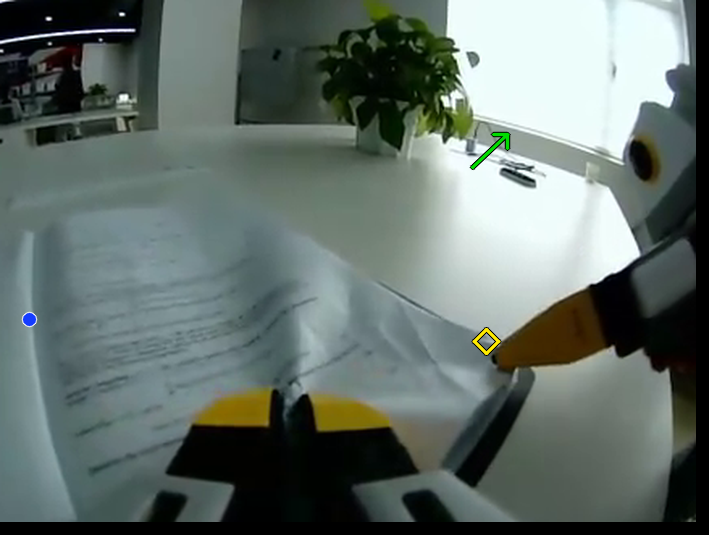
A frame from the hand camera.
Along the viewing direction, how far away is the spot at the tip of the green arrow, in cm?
Approximately 190.2 cm
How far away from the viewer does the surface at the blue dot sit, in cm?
Approximately 11.3 cm
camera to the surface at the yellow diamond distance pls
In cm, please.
Approximately 17.1 cm
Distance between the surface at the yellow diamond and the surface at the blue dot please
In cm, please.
Approximately 24.0 cm
